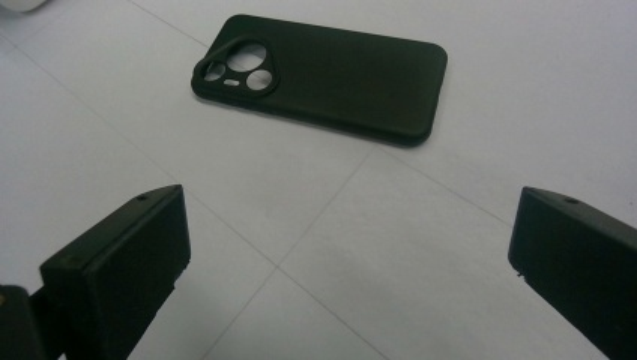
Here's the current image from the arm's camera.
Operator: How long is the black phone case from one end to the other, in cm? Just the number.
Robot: 16.4
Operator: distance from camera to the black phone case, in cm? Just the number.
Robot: 20.8
